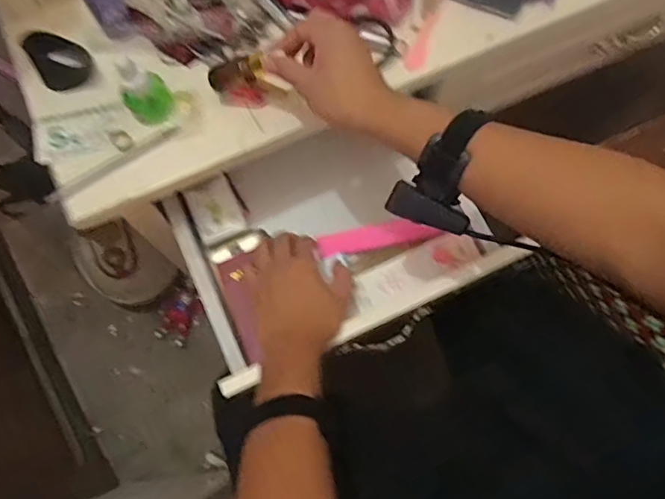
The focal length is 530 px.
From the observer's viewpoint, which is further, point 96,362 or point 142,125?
point 96,362

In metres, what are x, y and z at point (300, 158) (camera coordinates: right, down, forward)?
(-0.041, -0.114, 0.664)

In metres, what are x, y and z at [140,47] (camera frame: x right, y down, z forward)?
(-0.202, -0.212, 0.552)

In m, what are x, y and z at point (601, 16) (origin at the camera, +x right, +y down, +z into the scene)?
(0.333, -0.289, 0.653)

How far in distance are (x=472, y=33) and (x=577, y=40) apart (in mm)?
211

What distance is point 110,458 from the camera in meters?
1.125

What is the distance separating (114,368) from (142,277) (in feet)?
0.698

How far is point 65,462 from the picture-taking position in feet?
3.416

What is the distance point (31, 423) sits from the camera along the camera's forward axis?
101.6 cm

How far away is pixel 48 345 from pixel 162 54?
0.938 meters

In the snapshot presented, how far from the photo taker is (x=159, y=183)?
0.519m

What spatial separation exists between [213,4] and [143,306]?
0.800m

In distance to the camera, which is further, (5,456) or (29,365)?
(29,365)

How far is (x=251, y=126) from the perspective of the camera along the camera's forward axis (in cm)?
53.3

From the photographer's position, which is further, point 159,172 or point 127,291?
point 127,291

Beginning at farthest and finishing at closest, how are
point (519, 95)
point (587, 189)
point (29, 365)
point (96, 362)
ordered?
point (96, 362), point (29, 365), point (519, 95), point (587, 189)

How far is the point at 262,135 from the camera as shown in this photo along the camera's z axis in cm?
53.1

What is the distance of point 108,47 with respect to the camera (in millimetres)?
550

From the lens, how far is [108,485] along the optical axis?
109.6 centimetres

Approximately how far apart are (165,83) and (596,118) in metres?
1.290

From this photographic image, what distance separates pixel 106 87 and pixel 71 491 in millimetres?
827

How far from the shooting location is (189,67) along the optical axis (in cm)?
55.4

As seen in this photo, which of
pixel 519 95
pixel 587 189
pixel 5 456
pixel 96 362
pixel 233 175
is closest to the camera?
pixel 587 189
